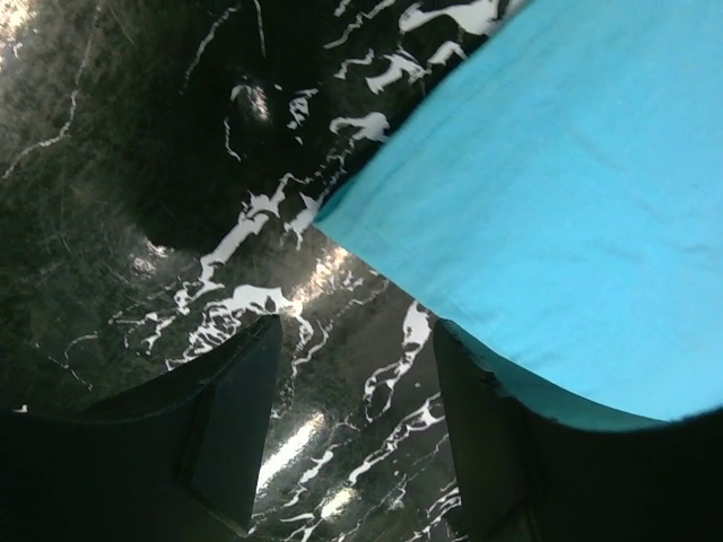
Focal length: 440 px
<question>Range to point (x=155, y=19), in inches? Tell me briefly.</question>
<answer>Close to 4 inches.</answer>
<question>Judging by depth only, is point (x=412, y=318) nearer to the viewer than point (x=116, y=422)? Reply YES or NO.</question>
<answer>NO.</answer>
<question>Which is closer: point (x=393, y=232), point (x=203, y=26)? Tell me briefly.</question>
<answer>Point (x=203, y=26) sits closer.</answer>
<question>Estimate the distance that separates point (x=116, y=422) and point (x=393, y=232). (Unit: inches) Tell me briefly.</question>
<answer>They're about 5 inches apart.</answer>
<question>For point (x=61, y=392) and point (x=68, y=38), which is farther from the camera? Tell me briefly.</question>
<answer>That's point (x=61, y=392).</answer>
